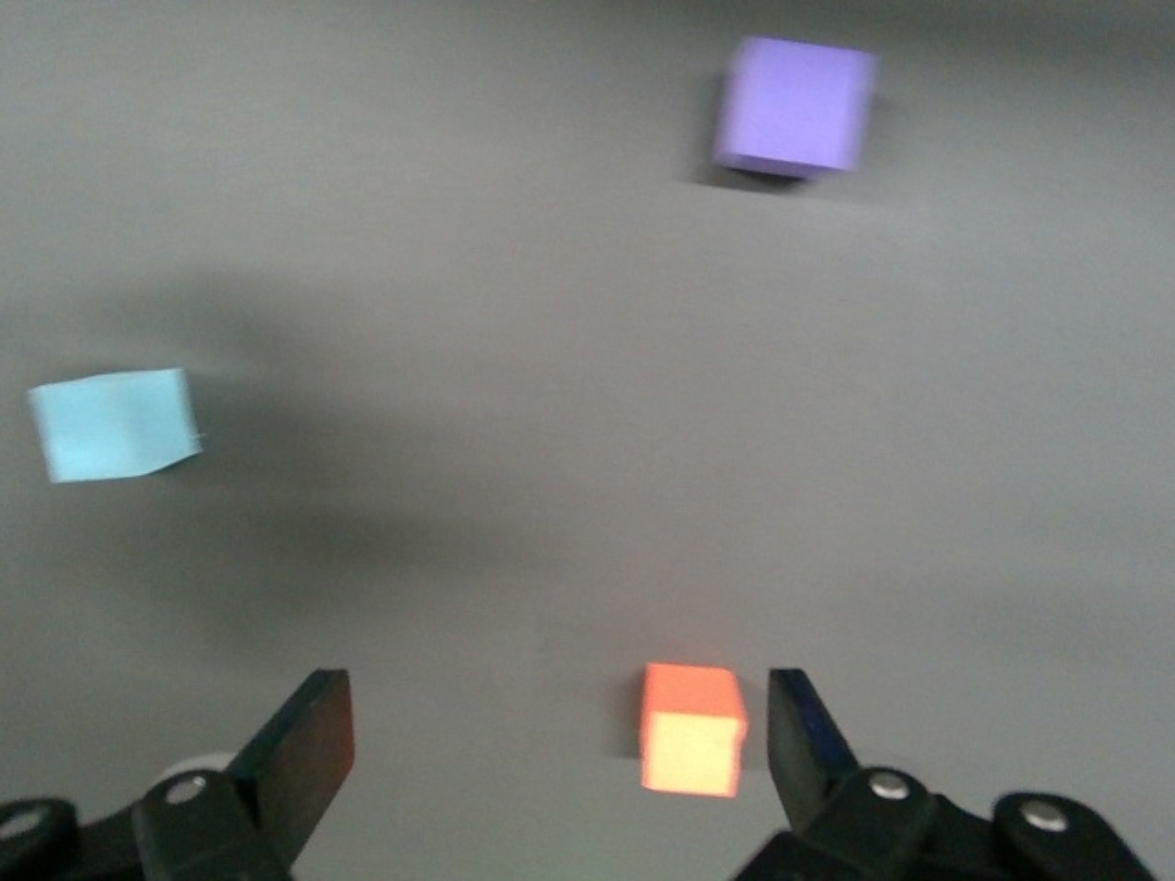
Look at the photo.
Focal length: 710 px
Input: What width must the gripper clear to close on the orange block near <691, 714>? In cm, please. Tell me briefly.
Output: About 7.1 cm, judging by the image.
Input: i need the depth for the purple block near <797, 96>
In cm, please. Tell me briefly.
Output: 38.6 cm from the camera.
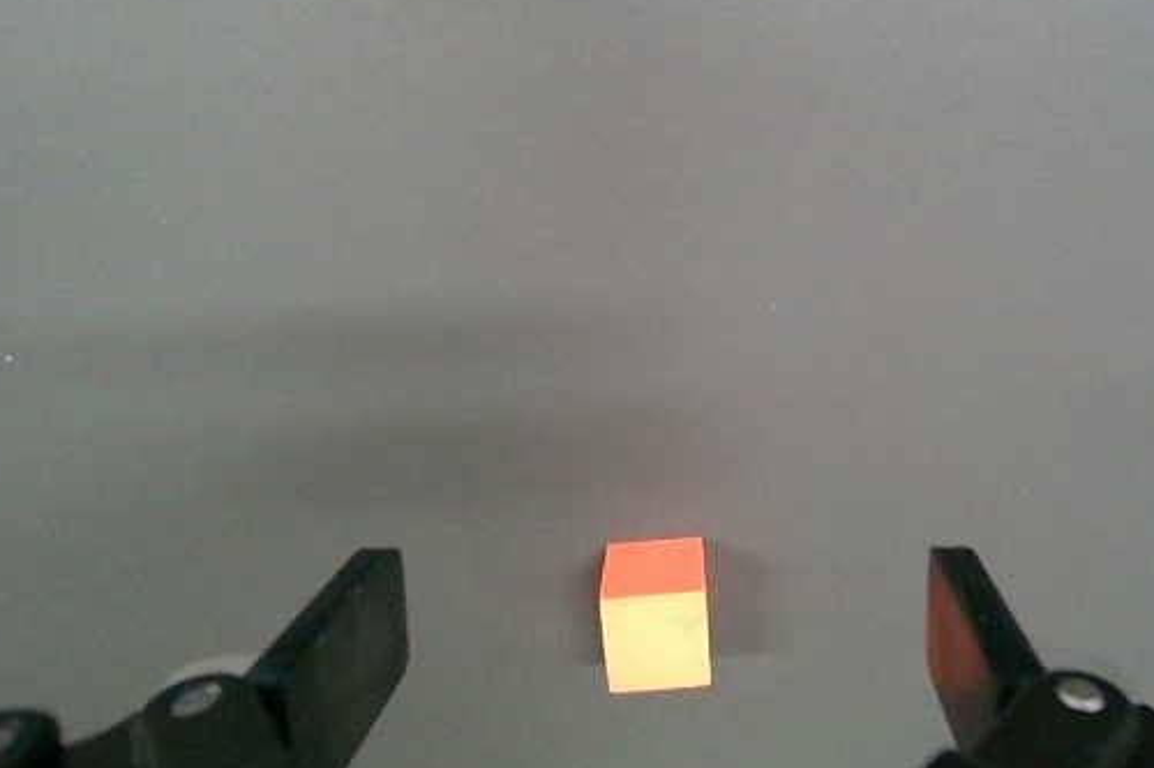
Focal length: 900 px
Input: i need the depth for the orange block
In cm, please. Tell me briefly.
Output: 51.8 cm from the camera.
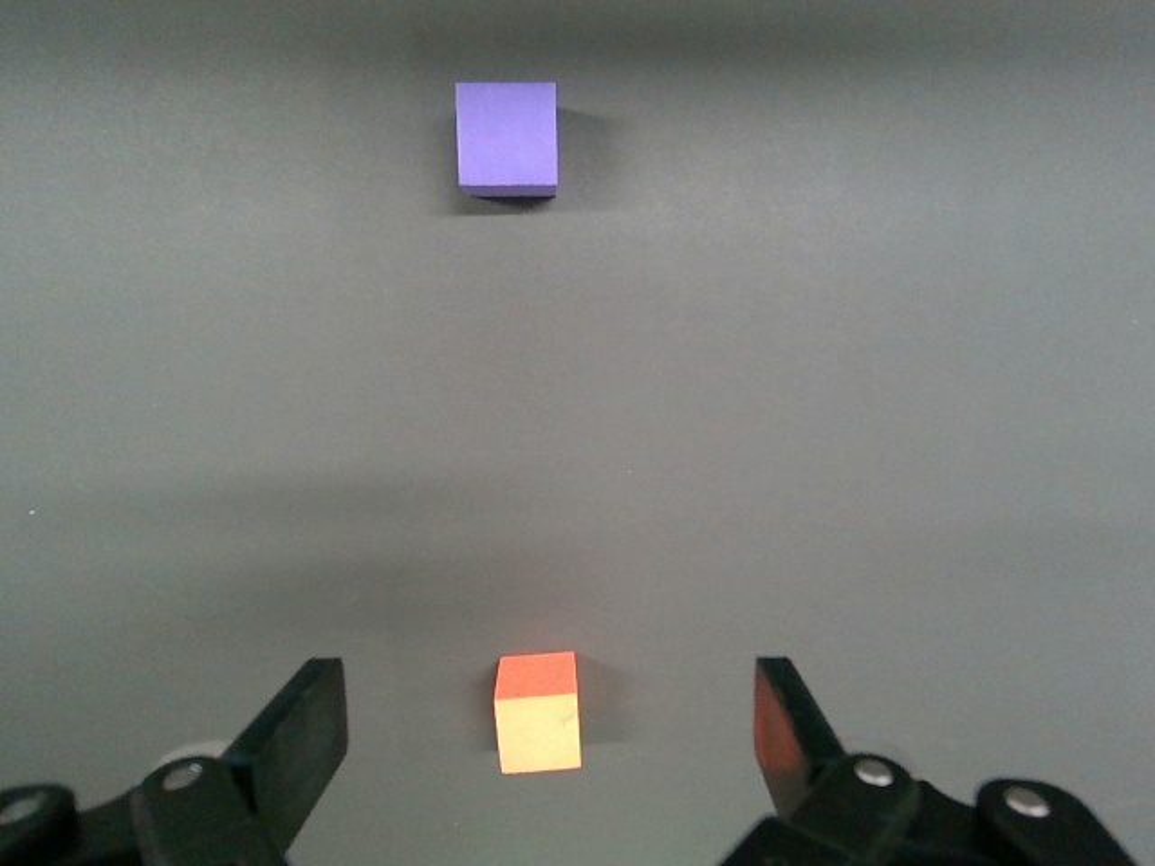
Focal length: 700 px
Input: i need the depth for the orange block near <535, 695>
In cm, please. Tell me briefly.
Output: 51.6 cm from the camera.
